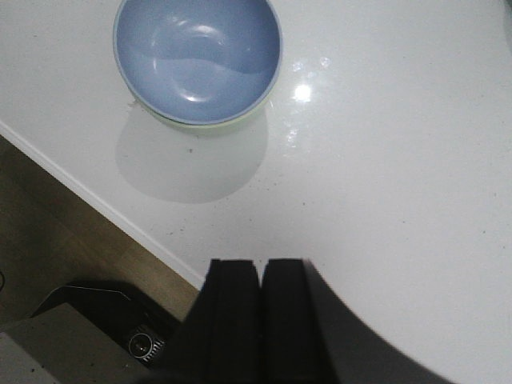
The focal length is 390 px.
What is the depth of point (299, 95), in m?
0.400
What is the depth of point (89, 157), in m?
0.369
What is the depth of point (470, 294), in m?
0.339
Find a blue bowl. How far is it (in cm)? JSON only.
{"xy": [198, 60], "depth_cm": 39.0}
